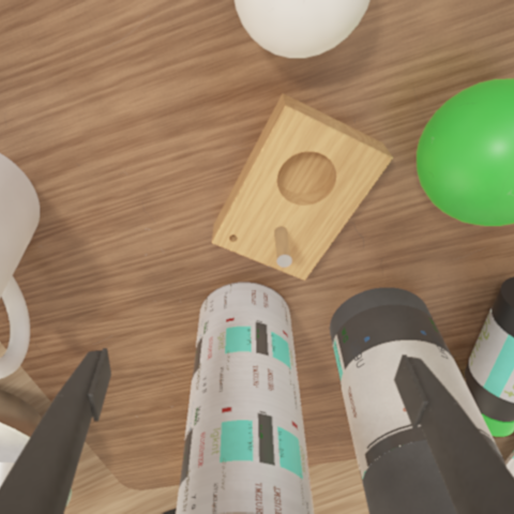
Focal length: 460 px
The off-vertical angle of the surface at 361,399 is 0 deg.
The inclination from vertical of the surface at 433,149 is 13 deg.
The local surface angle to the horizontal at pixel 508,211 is 25 deg.
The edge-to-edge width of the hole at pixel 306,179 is 0.03 m.
